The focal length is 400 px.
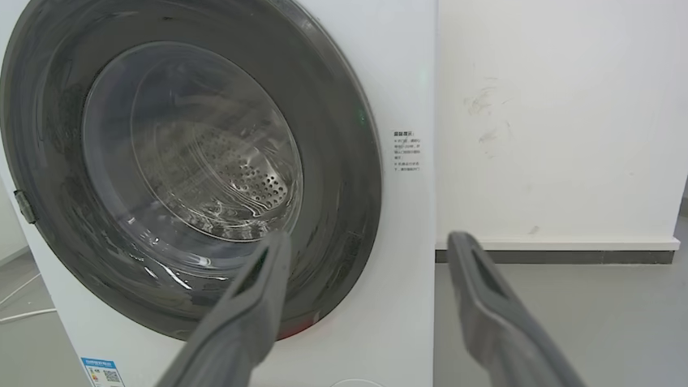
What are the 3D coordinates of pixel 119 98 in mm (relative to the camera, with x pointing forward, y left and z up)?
(533, 289, 122)

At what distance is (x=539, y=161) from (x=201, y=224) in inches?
32.91

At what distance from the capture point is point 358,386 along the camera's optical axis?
1.978 feet

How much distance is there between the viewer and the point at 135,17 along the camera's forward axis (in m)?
0.440

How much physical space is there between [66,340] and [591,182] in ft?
4.536

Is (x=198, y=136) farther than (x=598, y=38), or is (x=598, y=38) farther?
(x=598, y=38)

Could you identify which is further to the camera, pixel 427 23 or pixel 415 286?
pixel 415 286

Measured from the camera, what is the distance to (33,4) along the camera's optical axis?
1.453 feet

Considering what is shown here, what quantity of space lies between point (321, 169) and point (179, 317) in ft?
1.008

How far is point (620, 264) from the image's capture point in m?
1.069

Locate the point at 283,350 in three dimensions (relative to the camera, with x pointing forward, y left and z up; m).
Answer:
(0.596, 0.092, -0.236)

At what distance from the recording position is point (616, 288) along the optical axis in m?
0.969

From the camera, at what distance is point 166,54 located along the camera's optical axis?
1.587ft

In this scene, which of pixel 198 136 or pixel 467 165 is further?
pixel 467 165

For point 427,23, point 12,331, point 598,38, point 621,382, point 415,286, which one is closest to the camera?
point 427,23

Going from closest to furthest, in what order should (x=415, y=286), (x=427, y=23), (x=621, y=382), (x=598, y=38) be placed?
1. (x=427, y=23)
2. (x=415, y=286)
3. (x=621, y=382)
4. (x=598, y=38)

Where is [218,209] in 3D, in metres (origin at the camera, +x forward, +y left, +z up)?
(0.584, 0.181, -0.023)

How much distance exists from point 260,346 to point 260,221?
0.500 metres

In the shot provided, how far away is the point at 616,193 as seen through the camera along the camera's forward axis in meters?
1.007

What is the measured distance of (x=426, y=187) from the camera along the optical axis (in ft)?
1.533

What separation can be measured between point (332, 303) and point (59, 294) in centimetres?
46.4

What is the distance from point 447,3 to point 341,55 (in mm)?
655

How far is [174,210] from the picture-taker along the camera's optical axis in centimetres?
59.6
